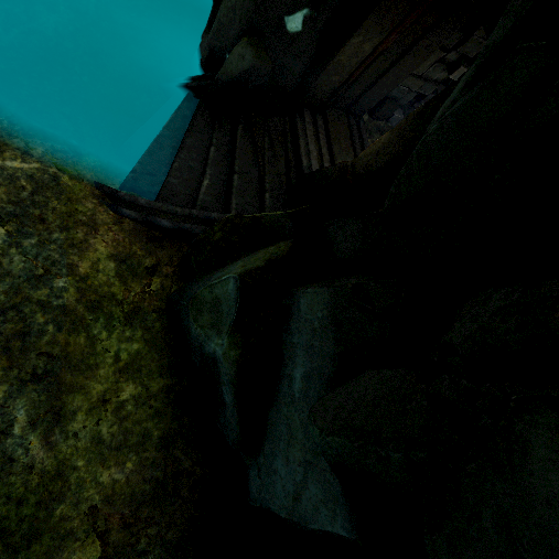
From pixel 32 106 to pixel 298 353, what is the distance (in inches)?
284

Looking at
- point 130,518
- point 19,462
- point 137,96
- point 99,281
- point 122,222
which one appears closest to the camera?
point 19,462

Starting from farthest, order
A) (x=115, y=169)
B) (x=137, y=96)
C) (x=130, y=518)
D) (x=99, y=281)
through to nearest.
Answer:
(x=137, y=96) > (x=115, y=169) > (x=99, y=281) > (x=130, y=518)

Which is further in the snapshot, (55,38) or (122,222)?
(55,38)

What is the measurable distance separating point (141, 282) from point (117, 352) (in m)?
1.18

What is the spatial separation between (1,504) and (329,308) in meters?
4.60

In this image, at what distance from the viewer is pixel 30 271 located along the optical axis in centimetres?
505

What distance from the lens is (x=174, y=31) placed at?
914cm

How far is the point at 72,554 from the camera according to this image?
445 centimetres

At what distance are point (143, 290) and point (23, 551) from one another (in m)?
3.51

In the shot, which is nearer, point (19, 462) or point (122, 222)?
point (19, 462)

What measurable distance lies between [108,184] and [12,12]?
14.9 feet

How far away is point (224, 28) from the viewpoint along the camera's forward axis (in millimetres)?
7268

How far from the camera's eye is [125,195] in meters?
6.44

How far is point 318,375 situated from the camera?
3509mm

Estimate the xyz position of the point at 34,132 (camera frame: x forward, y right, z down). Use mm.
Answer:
(6229, -4703, -2819)

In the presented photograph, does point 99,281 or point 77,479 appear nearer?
point 77,479

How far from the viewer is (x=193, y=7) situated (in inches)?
383

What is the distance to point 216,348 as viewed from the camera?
159 inches

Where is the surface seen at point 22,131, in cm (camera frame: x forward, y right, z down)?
(609, -484, -278)

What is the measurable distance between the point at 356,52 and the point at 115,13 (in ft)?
21.6

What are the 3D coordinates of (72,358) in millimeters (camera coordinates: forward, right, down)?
(4990, -3009, 1137)

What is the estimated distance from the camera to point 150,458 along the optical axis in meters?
5.12
